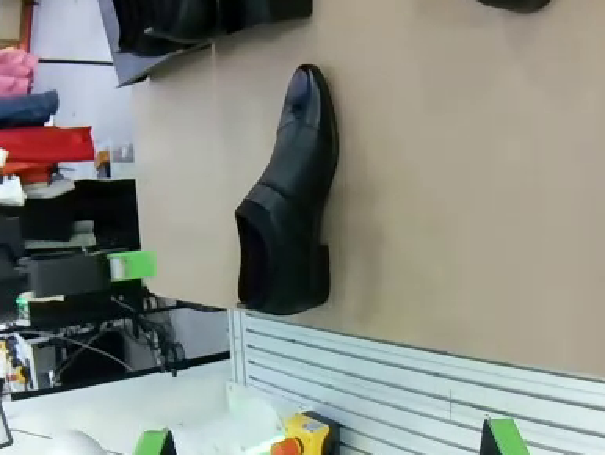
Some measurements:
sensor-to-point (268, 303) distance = 59.8 centimetres
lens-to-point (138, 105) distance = 101.1 centimetres
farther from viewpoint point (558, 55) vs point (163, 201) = point (163, 201)
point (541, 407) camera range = 57.4 centimetres
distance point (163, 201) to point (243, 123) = 27.4 centimetres
